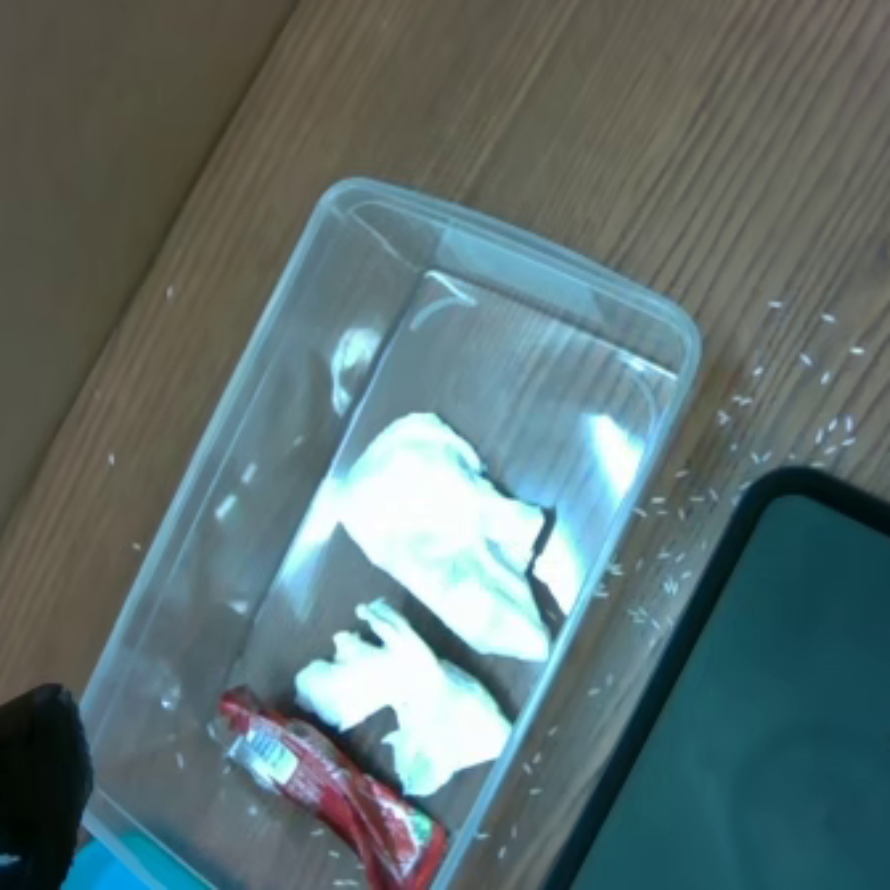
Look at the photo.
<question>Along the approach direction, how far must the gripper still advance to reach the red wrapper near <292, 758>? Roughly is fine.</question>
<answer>The red wrapper near <292, 758> is 25 cm ahead.</answer>
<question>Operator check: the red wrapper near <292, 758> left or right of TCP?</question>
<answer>Hmm, left.</answer>
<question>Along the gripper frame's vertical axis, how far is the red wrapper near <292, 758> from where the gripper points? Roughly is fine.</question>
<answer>It's 27 cm down.</answer>
